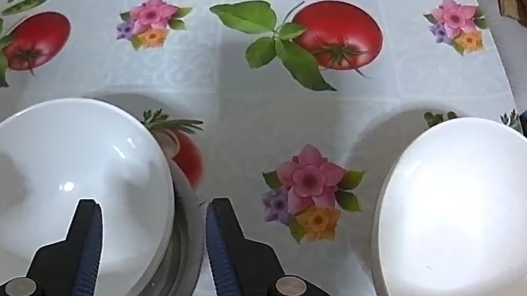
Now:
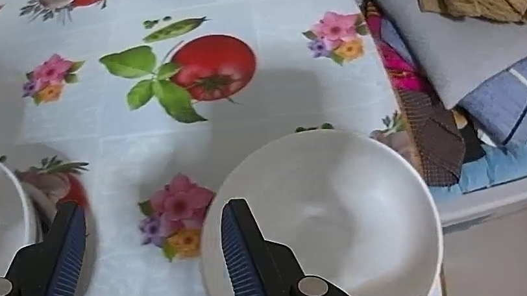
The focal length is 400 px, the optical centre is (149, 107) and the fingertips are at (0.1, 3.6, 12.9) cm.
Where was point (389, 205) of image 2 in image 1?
out of view
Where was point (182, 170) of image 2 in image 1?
[311, 142]
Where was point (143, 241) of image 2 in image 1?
[268, 217]
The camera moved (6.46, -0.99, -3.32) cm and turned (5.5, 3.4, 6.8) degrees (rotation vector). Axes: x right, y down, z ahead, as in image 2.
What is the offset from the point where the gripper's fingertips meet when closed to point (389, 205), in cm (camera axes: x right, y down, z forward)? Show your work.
Same point in image 1: out of view, so can't triangulate
Depth by eye ≈ 16.4 cm
Right of the camera ≈ 11.6 cm
Down from the camera ≈ 4.7 cm
Offset = (right, down, depth) − fingertips = (11.6, 4.7, 16.4) − (0.1, 3.6, 12.9) = (11.5, 1.1, 3.5) cm
Between the fingers? no
